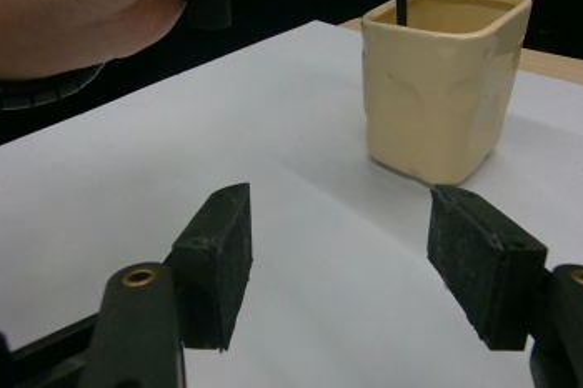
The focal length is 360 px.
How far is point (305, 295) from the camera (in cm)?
20.5
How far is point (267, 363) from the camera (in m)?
0.179
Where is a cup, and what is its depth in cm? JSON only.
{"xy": [440, 60], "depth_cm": 19.3}
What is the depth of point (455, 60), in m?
0.189
